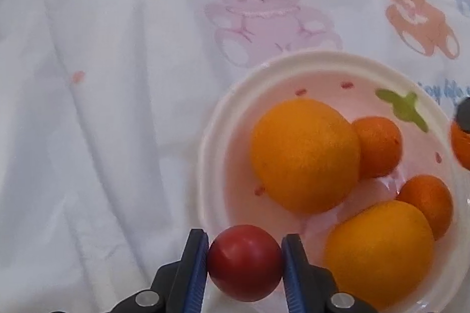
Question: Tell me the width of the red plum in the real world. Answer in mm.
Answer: Somewhere near 29 millimeters.

